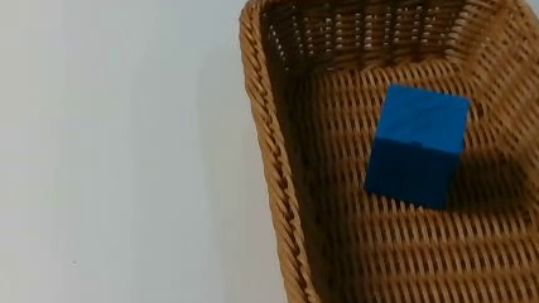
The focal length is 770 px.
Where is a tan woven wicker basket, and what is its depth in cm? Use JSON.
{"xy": [393, 283], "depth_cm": 46.3}
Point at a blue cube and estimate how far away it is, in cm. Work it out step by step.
Position in the image: (418, 144)
Endpoints: (405, 200), (429, 91)
Apparent size = sqrt((429 - 405)**2 + (200 - 91)**2) = 112 px
Actual size ~ 7.1 cm
Distance from the camera = focal length * actual size / apparent size = 770 * 7.1 / 112 = 48.8 cm
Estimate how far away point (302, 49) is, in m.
0.58
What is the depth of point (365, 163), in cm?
52.7
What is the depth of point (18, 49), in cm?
63.6
